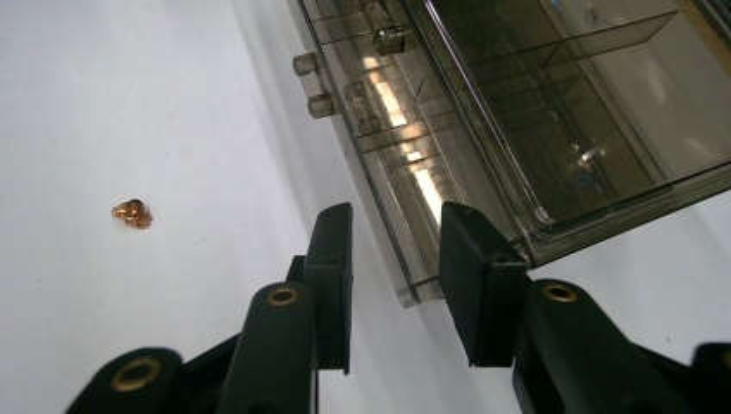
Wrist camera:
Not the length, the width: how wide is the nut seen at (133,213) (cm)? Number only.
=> 1.8
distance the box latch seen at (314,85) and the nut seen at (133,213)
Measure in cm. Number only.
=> 12.1
